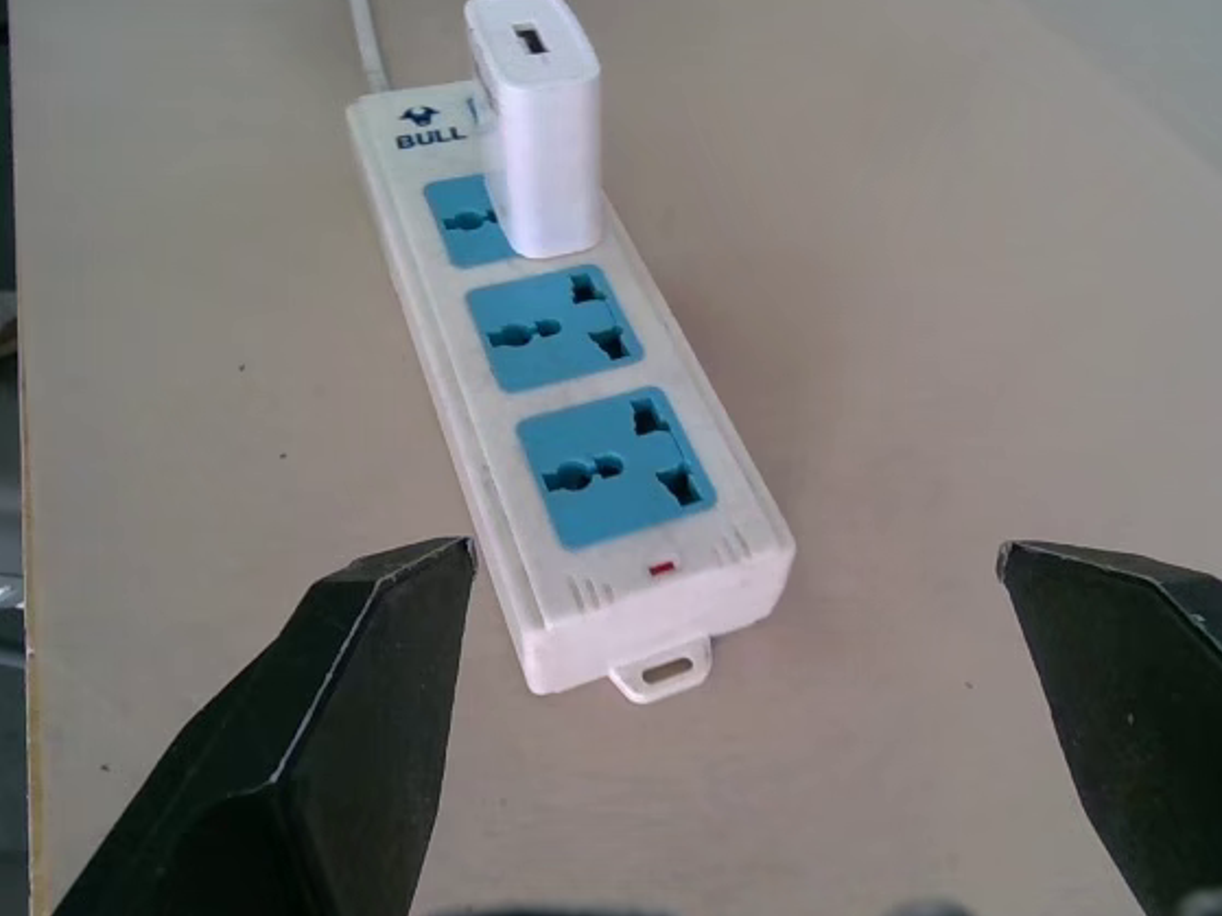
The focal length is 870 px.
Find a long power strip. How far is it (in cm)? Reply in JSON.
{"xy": [569, 398], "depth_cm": 18.8}
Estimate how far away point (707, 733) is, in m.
0.20
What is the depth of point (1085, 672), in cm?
8.5
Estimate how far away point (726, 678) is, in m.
0.20
